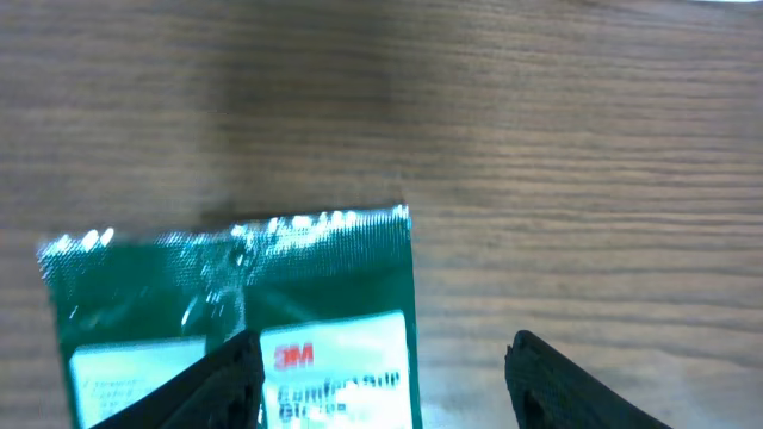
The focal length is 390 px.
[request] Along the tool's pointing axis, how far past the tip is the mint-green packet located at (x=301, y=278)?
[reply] 2.3 inches
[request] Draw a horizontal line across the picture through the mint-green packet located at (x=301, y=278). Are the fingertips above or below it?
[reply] Below
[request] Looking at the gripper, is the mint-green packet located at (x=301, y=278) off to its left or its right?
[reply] Left
